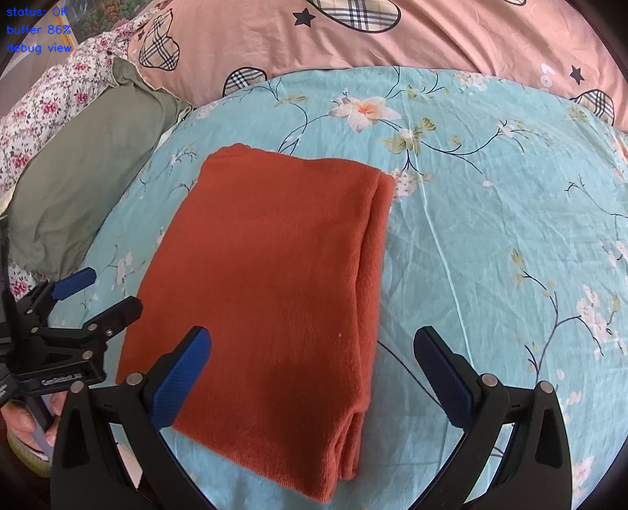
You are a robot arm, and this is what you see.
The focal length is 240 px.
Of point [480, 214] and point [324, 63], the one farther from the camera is point [324, 63].
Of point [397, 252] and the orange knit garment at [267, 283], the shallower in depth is the orange knit garment at [267, 283].
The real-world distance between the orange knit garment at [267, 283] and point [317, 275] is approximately 39 millimeters.
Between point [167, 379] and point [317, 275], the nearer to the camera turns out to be point [167, 379].
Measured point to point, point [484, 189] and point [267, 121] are 352 millimeters apart.
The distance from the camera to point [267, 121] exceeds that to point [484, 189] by 166 millimeters.
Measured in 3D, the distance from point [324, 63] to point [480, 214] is 410 millimeters.
